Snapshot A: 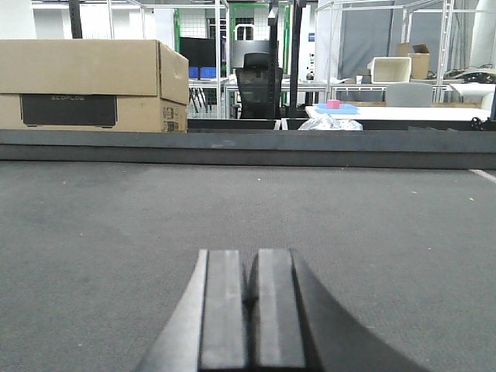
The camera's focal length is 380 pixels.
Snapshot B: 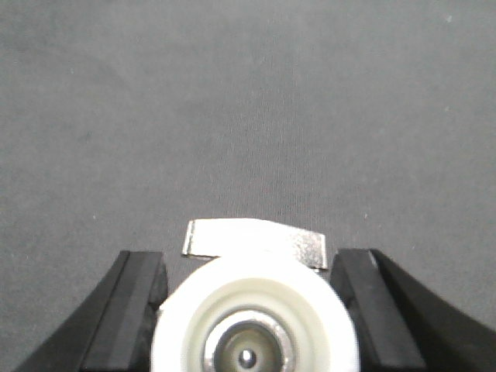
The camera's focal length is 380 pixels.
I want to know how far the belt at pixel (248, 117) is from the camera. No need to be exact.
Roughly 491 millimetres.
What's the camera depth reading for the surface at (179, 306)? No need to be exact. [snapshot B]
Roughly 91 millimetres.
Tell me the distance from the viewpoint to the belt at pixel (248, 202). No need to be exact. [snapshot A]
Roughly 678 millimetres.
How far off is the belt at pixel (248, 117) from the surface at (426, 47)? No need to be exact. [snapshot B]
Roughly 297 millimetres.
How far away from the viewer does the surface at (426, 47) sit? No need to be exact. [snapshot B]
Roughly 569 millimetres.
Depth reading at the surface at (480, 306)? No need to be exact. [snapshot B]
Roughly 337 millimetres.
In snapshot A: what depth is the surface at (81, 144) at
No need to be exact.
Roughly 929 millimetres.
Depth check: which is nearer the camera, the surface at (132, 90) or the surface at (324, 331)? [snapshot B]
The surface at (324, 331).
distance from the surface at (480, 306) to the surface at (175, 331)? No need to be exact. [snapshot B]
Roughly 342 millimetres.
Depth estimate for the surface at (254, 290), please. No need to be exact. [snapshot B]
Roughly 97 millimetres.
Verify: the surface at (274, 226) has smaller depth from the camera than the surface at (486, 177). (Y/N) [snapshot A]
Y.
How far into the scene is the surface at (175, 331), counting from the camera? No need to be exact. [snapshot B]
Roughly 87 millimetres.
